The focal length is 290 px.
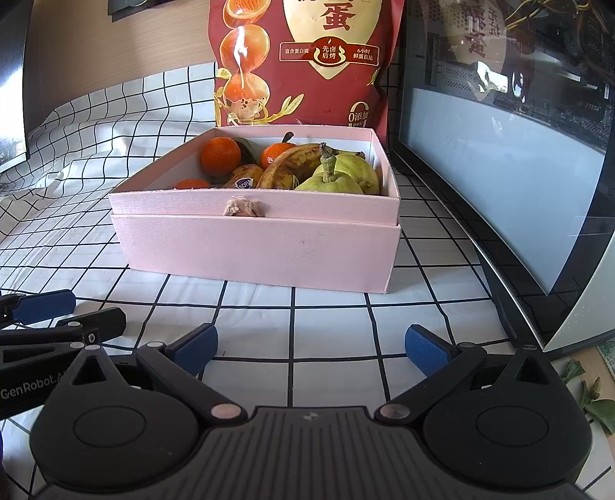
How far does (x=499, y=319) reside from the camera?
0.162 m

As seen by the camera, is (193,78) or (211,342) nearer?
(211,342)

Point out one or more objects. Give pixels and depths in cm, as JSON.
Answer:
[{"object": "red bag", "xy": [308, 58], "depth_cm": 27.4}, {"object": "pink box", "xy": [261, 246], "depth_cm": 17.3}]

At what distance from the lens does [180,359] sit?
0.090 metres

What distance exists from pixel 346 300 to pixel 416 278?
5.7 centimetres

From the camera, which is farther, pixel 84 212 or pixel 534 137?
pixel 84 212

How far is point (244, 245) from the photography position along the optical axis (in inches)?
6.87

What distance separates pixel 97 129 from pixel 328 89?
0.402 metres

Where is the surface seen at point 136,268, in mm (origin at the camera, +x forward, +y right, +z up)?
(202, -142, -7)

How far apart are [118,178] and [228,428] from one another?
47.4cm

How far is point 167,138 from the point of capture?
387mm

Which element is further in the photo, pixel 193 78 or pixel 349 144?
pixel 193 78

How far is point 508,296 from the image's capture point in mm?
150

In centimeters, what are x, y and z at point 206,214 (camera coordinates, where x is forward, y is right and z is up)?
(16.5, -6.3, 2.7)

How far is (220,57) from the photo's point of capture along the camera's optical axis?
311mm

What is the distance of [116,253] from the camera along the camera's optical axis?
0.222 meters

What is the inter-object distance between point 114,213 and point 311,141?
0.736 feet

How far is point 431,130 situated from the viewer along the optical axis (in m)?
0.270
